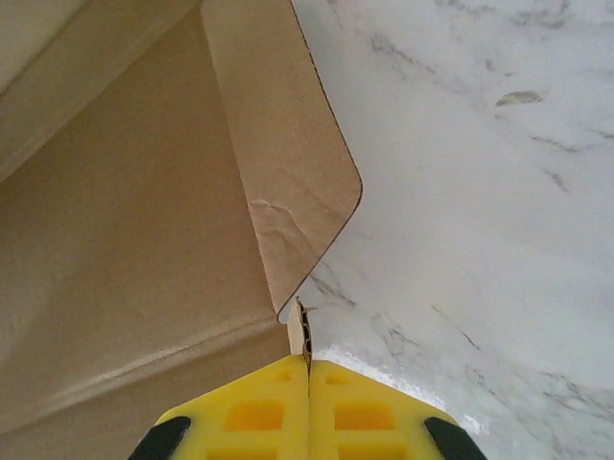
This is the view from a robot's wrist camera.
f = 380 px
- the spot at (x=52, y=313) to the spot at (x=539, y=97) straight line (mm): 284
- the spot at (x=52, y=313) depth from viewpoint (mm): 236
- the spot at (x=539, y=97) depth value (mm): 137
- farther-by the spot at (x=458, y=218) vs the spot at (x=250, y=379) (mm): 75
- dist the spot at (x=584, y=130) to the spot at (x=250, y=379) (mm): 140
- the spot at (x=354, y=86) distance from viewpoint (mm): 162
- depth of the spot at (x=584, y=130) (mm): 133
